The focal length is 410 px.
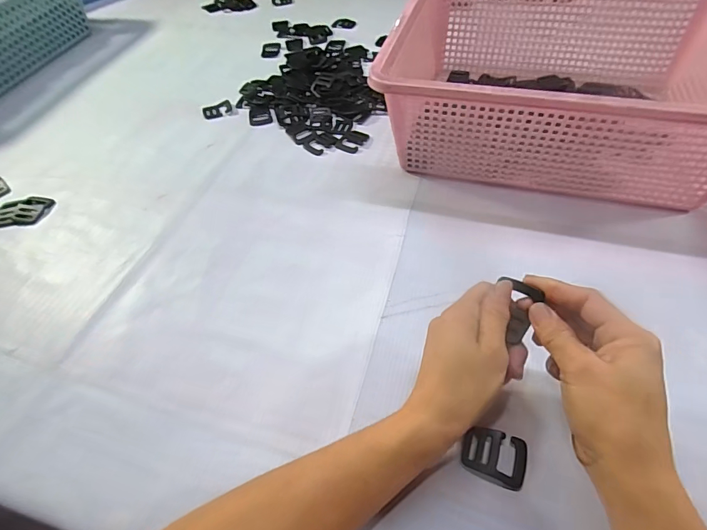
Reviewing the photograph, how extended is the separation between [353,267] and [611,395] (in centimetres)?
24.5

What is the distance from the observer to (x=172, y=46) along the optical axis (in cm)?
76.8

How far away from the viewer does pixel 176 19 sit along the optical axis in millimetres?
844

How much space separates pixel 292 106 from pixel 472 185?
29.0cm

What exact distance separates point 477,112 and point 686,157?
19.3cm

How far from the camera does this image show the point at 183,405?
33.4 cm

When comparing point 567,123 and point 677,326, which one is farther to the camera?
point 567,123

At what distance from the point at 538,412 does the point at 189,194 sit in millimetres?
439

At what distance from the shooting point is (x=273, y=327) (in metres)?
0.372

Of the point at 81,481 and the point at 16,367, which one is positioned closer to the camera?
the point at 81,481

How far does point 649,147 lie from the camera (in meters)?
0.377

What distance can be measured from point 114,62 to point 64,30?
0.107 metres

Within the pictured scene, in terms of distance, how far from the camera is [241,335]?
373 millimetres

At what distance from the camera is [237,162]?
1.766 ft

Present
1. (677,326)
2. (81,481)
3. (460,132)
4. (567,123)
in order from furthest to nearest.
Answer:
(460,132), (567,123), (677,326), (81,481)

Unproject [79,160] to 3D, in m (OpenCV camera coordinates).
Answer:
(-0.370, -0.142, 0.558)

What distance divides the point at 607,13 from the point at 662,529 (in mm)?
593

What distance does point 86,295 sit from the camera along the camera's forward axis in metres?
0.402

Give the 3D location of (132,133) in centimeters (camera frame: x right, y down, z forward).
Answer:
(-31.2, -18.6, 58.3)

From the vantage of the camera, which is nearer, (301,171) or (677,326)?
(677,326)

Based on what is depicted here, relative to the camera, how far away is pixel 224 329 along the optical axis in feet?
1.244

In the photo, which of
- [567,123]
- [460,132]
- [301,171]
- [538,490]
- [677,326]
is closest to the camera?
[538,490]

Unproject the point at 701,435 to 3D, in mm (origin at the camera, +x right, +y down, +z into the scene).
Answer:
(242, 119, 287)
